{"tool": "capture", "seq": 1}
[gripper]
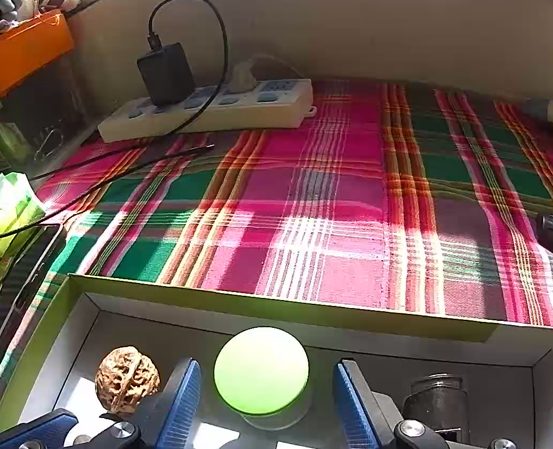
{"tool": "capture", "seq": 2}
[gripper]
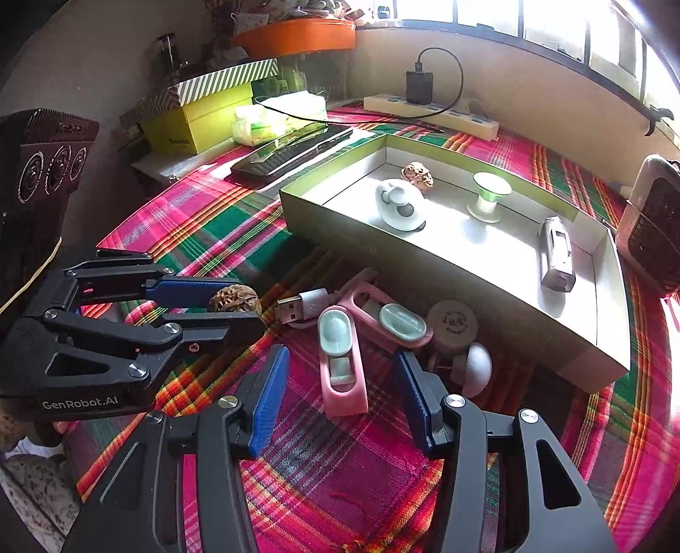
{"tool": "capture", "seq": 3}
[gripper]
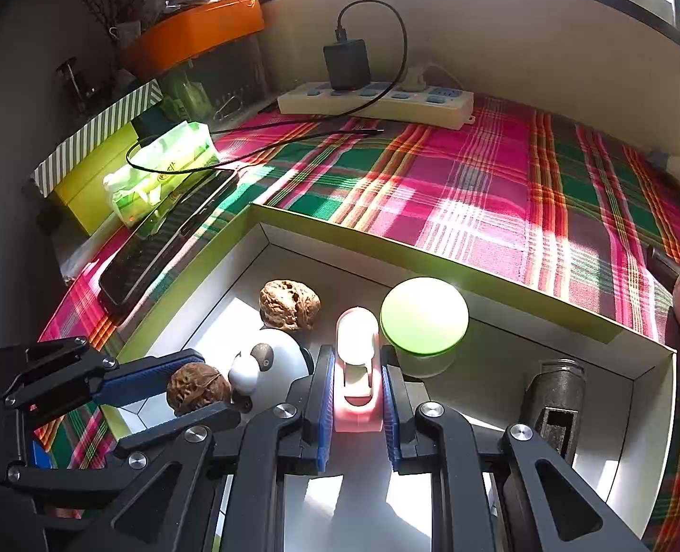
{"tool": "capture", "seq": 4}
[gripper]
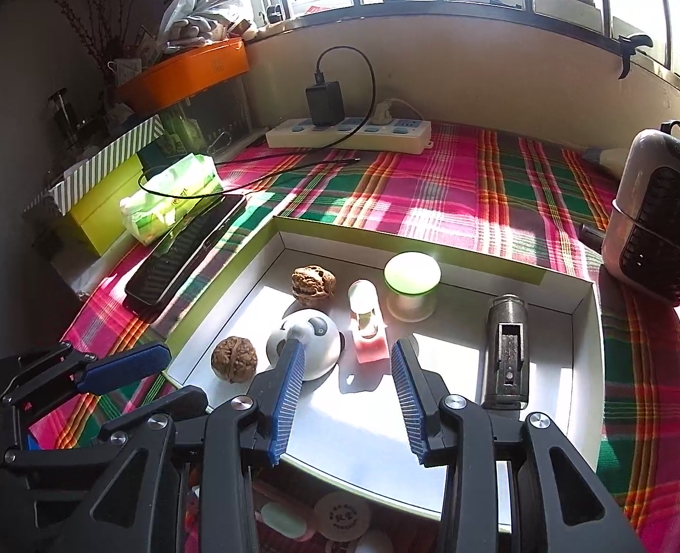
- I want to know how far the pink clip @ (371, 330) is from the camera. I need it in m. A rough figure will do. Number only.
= 0.16
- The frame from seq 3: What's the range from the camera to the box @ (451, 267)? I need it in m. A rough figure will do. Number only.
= 0.12
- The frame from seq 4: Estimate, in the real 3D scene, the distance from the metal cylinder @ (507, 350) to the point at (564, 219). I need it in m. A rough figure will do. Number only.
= 0.19
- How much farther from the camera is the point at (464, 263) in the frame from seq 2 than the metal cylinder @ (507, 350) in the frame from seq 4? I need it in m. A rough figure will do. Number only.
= 0.03
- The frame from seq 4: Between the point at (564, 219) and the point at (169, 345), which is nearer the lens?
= point at (169, 345)
